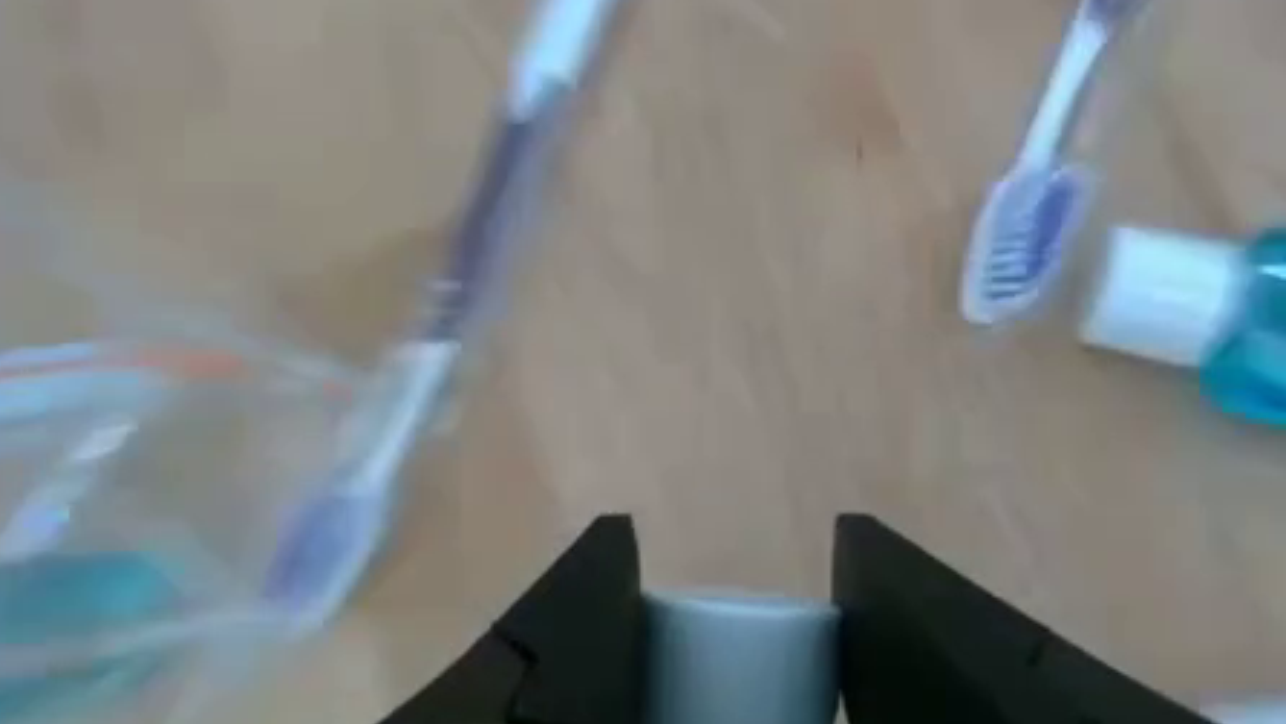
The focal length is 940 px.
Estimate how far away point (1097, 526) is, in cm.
17.4
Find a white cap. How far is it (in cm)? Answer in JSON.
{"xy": [1169, 292], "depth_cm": 16.4}
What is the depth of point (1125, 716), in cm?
6.2
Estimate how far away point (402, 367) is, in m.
0.203
